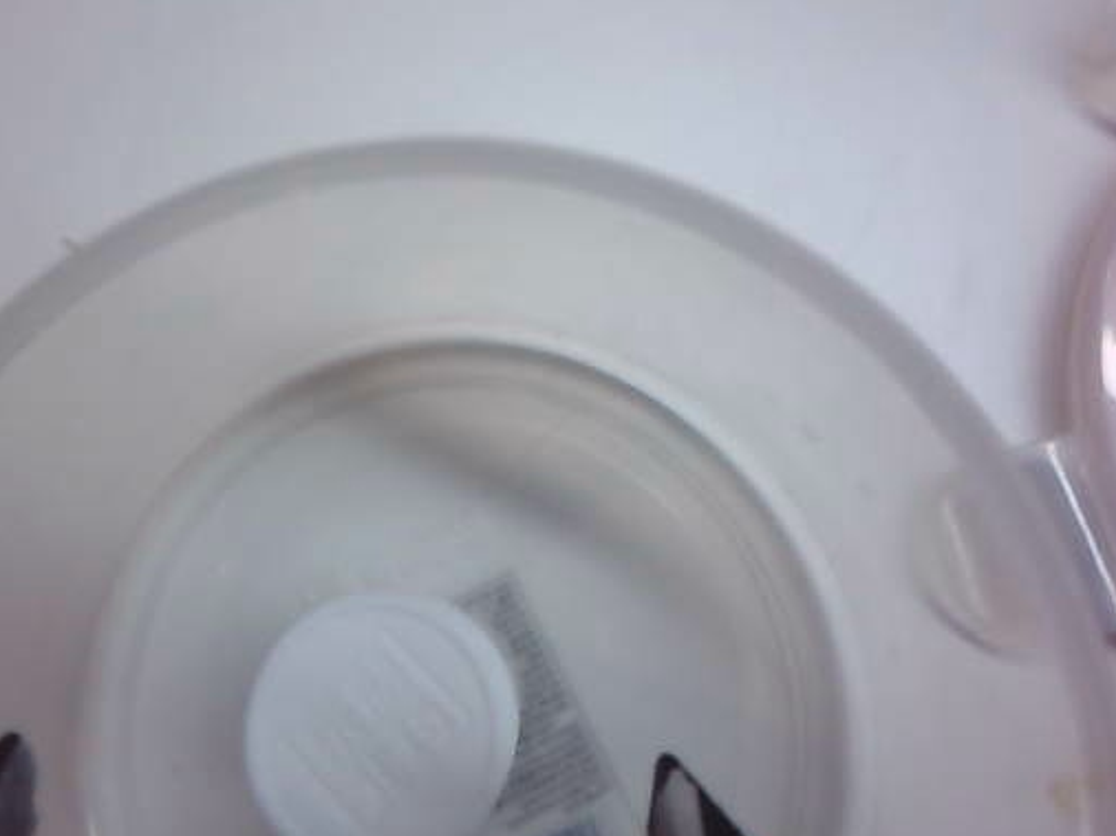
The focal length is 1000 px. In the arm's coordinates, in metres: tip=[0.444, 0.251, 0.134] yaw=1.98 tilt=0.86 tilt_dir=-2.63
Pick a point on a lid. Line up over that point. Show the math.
Lid: pixel (523, 387)
Where the gripper would land: (380, 738)
Offset right in the picture ~ 0.016 m
Offset up in the picture ~ 0.062 m
Picture right, in the arm's axes = (cos(yaw), sin(yaw)) = (cos(1.98), sin(1.98)) = (-0.398, 0.917)
Picture up, in the arm's axes = (-sin(yaw), cos(yaw)) = (-0.917, -0.398)
Move = offset right * picture right + offset up * picture up = 0.016 * (-0.398, 0.917) + 0.062 * (-0.917, -0.398) = (-0.063, -0.010) m
Target = tip + move = (0.444, 0.251) + (-0.063, -0.010) = (0.381, 0.241) m
Length of the move = sqrt((-0.063)**2 + (-0.010)**2) = 0.064 m
Lined up to begin with (within 0.02 m)? 0.064 >= 0.02, so no
